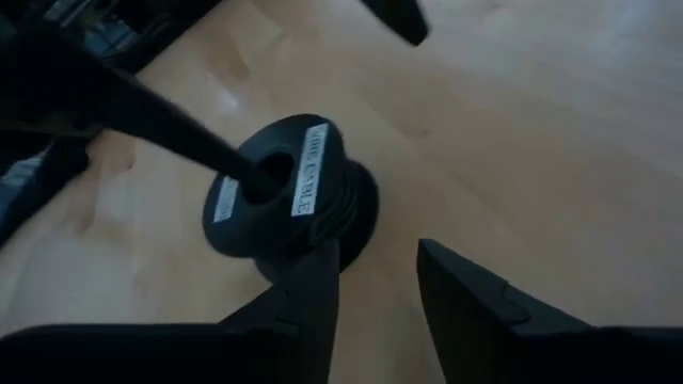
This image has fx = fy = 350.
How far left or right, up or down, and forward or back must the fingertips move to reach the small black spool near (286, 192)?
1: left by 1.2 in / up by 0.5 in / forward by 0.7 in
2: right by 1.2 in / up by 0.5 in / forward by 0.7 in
1
